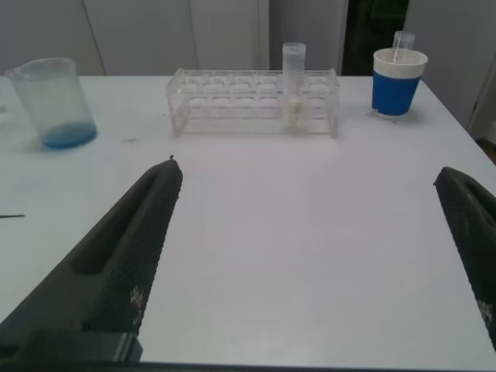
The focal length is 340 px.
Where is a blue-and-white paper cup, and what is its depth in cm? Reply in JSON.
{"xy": [397, 76], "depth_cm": 48.2}
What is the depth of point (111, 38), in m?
1.316
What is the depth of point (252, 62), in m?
1.100
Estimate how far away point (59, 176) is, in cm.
41.5
